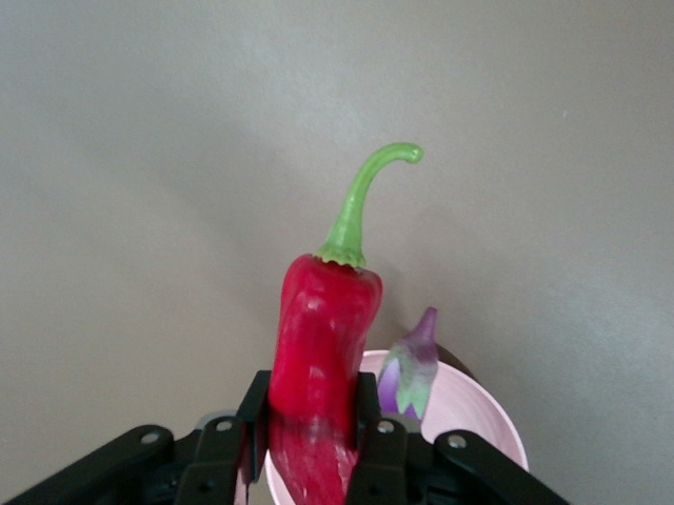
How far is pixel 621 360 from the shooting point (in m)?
0.30

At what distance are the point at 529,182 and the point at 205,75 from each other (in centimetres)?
26.3

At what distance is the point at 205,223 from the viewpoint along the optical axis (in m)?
0.34

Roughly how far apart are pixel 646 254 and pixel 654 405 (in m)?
0.11

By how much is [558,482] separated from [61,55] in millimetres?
538

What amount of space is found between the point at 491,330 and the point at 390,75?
0.21 metres

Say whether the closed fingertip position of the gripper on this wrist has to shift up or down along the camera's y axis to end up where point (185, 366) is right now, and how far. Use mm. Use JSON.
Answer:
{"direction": "down", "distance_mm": 36}

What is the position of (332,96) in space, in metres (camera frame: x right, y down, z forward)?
(-0.006, -0.122, 0.310)

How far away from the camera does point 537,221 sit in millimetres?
295

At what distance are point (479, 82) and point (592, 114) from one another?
80mm

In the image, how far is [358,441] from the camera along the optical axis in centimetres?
12.9

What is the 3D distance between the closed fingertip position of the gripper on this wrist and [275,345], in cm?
18.6

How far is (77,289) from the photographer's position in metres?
0.37

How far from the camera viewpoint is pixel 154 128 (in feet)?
1.11

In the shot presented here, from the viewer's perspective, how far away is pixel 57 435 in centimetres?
39.8

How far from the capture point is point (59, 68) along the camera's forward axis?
347 millimetres

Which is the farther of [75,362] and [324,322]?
[75,362]

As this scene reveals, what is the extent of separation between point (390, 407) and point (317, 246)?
133 mm

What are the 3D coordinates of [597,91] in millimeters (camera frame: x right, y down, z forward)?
(176, -114, 277)

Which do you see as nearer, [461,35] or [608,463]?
[461,35]

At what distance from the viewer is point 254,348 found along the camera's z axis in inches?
13.71

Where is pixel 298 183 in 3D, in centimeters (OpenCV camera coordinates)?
(-3.3, -5.8, 32.3)

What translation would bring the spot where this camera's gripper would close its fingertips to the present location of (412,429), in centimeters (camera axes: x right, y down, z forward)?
(3.4, -0.6, -3.3)

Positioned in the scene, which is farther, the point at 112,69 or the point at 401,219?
the point at 112,69

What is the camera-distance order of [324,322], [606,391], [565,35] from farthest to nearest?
[606,391]
[565,35]
[324,322]

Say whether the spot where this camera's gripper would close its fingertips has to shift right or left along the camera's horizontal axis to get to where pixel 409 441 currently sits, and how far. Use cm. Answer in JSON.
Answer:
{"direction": "right", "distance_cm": 3.1}

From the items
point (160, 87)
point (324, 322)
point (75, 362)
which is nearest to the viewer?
point (324, 322)
